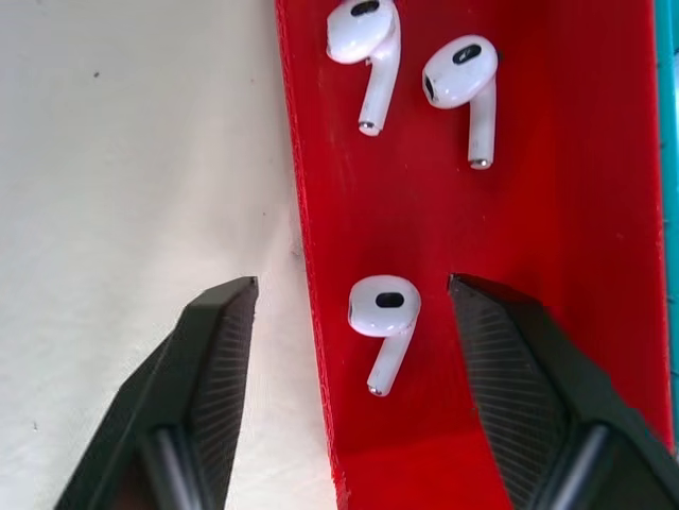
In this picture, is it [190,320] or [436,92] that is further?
[436,92]

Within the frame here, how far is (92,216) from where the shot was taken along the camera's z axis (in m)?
0.130

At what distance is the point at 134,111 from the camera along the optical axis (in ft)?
0.426

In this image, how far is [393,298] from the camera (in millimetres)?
113

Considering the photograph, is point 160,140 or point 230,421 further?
point 160,140

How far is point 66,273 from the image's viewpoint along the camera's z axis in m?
0.129

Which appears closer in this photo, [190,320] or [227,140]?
[190,320]

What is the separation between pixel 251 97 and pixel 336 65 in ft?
0.093

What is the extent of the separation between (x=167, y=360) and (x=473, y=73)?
101 millimetres

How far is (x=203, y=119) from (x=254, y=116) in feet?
0.052

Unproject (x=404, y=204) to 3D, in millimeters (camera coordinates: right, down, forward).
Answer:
(22, -16, 130)

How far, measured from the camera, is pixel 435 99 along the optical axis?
11.6cm

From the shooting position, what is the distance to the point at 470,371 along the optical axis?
0.094m

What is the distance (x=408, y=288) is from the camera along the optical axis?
0.373ft

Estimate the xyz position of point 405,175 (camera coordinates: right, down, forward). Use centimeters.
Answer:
(2.2, -2.4, 13.0)

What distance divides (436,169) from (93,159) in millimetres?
106

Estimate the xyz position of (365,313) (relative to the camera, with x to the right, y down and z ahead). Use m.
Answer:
(0.009, 0.016, 0.112)

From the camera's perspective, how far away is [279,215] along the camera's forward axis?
13.4cm

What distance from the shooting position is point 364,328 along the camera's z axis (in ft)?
0.368

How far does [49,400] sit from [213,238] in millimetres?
72

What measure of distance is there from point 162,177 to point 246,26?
0.054 meters
